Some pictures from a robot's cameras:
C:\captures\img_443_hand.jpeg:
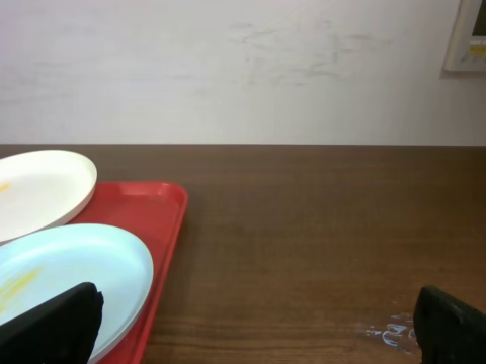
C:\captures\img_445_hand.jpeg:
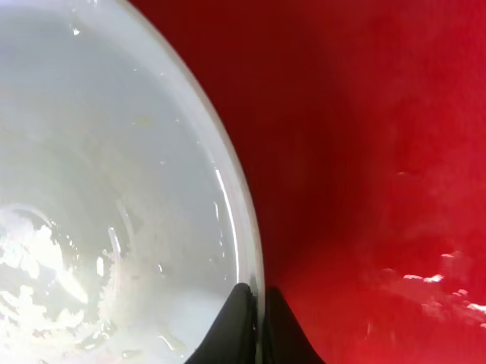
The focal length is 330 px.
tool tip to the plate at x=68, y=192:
76 mm.
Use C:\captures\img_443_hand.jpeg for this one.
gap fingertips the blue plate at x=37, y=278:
317 mm.
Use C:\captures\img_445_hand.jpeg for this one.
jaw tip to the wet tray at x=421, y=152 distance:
62 mm.
